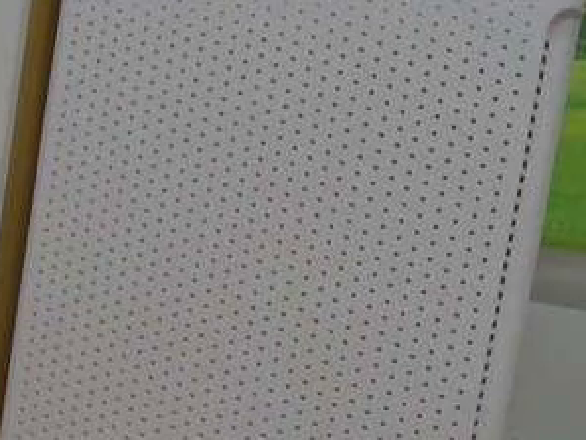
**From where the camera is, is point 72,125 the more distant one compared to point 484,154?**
Yes.

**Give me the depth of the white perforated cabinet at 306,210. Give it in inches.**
30.9 inches.

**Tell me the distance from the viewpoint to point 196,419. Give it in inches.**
31.9 inches.

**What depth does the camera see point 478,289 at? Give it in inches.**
29.0 inches.

